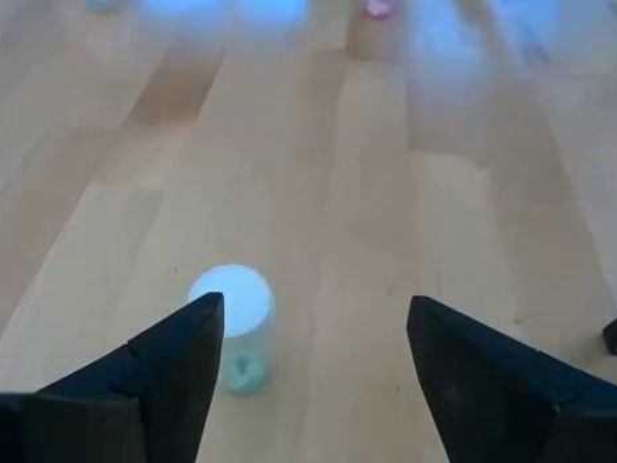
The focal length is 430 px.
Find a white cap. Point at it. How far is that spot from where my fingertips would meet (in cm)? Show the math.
Where the fingertips would meet: at (319, 316), depth ≈ 11.0 cm
White cap: at (232, 278), depth ≈ 14.1 cm
Ahead = object depth − fingertip depth = 14.1 − 11.0 = 3.1 cm
Right of the fingertips ≈ -2.5 cm
Down from the fingertips ≈ -0.7 cm
Total distance = √(ahead² + right² + down²) = √(3.1² + (-2.5)² + (-0.7)²) = 4.0 cm
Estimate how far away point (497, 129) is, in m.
0.282
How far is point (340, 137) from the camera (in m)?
0.277
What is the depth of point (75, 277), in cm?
21.3
